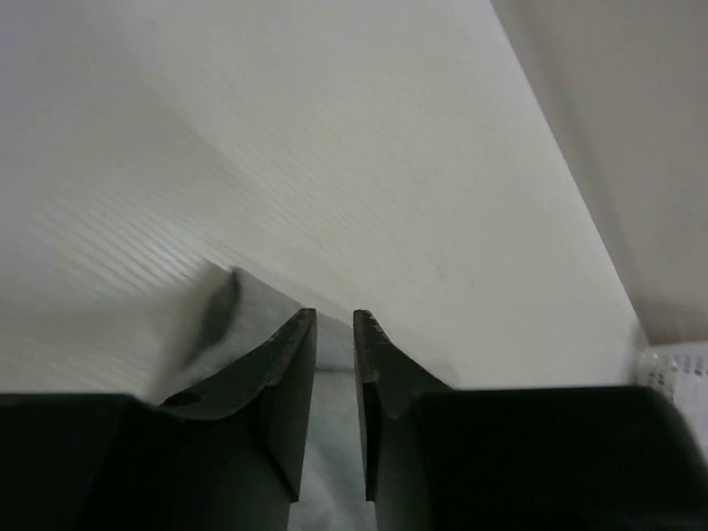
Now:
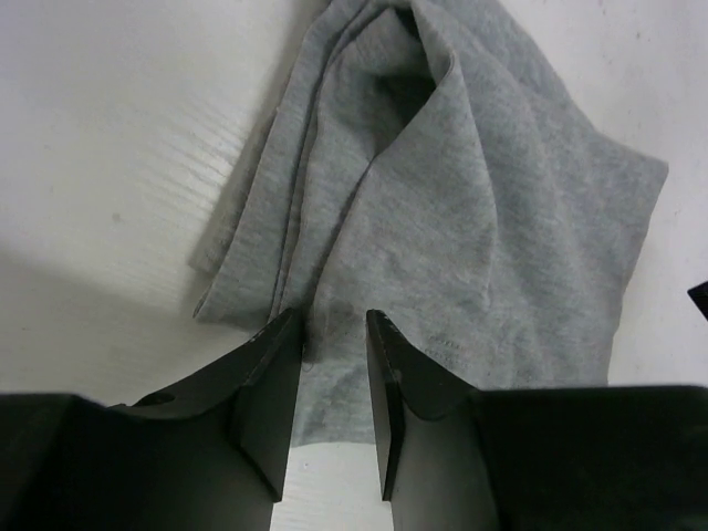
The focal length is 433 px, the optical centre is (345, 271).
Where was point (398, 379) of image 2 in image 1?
on the gripper
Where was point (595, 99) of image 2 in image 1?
[439, 343]
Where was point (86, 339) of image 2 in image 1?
out of view
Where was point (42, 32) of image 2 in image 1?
out of view
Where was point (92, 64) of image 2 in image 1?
out of view
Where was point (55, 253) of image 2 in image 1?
out of view
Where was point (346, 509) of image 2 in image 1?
out of view
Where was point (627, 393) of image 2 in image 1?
on the gripper
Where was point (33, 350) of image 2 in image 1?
out of view
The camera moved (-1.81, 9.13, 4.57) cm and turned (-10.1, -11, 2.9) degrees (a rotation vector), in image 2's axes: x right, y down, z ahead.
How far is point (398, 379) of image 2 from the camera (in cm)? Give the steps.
In image 1: it moves with the camera, so can't triangulate
Depth by eye ≈ 8.5 cm
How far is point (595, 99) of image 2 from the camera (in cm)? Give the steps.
In image 1: (439, 343)
Lens distortion: small
With the camera's turn undone = (439, 343) rotated by (10.1, 11, -2.9) degrees = (531, 261)
Disparity in y = 261 − 99 = 162 px
Pixels from centre = 261 − 271 = -10 px
Depth = (focal length × move down − pixels from centre × move ahead) / disparity = (433 × 9.13 − (-10) × 4.57) / 162 = (3953.29 − (-45.7)) / 162 = 3998.99 / 162 = 24.7 cm
